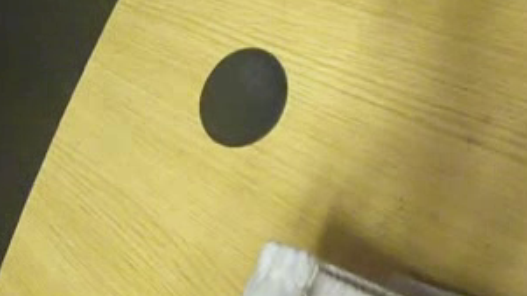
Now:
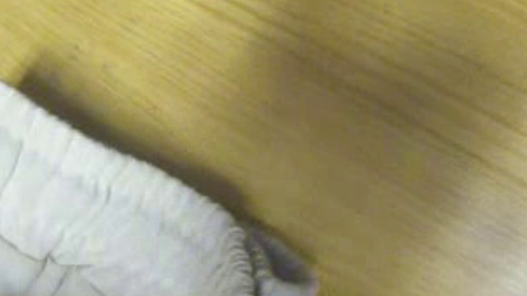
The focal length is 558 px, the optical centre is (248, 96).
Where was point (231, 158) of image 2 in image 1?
out of view
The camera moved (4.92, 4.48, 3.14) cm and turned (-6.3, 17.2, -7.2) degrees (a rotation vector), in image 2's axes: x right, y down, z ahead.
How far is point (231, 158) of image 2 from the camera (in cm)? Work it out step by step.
In image 1: out of view, so can't triangulate
Estimated depth ~ 15.9 cm
